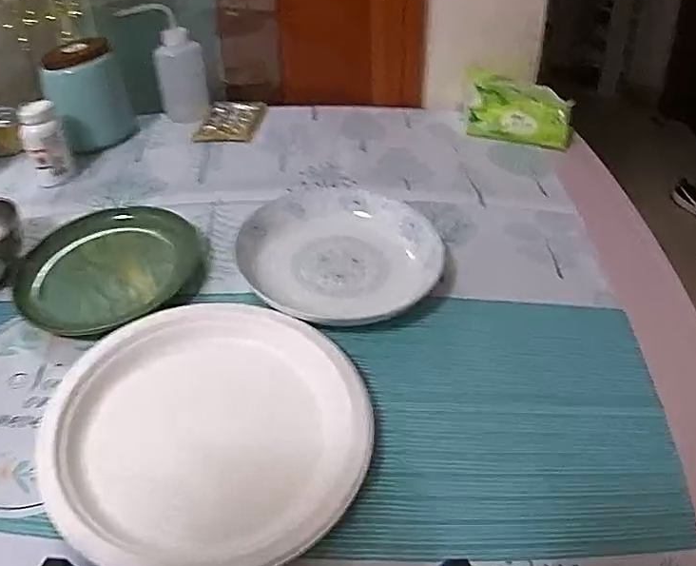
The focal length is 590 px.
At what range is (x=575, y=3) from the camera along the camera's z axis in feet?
8.932

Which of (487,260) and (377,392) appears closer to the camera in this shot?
(377,392)

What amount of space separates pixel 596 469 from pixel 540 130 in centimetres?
46.7

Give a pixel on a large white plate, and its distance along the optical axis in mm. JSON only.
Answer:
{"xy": [207, 429], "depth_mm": 375}

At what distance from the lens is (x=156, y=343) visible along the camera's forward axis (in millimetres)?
422

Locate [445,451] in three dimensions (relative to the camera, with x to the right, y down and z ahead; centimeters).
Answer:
(6.7, 10.9, 37.2)

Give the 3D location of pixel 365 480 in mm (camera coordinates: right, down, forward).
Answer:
(13, 124, 354)

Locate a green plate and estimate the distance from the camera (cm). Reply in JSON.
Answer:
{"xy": [112, 269], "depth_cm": 49.5}

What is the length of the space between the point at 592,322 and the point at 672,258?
1.654 metres

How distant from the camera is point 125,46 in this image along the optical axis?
72.5cm

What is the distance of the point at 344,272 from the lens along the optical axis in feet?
1.622

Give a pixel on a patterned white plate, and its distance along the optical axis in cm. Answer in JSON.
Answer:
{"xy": [340, 258], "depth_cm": 50.8}

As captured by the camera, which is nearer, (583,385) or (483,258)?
(583,385)

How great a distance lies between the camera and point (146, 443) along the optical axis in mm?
364

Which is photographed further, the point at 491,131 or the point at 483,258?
the point at 491,131

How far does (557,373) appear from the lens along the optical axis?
1.408 feet

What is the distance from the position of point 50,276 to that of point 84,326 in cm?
8.3

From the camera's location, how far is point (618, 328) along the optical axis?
471 millimetres

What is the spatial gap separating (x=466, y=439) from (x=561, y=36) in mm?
3114

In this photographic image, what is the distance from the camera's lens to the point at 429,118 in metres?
0.752
